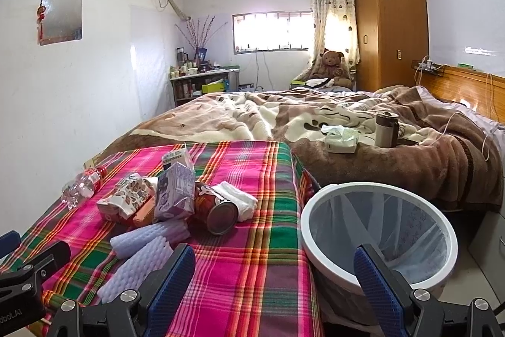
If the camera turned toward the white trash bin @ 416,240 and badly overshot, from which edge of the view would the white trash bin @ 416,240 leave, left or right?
left
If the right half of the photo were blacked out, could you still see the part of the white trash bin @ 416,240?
no
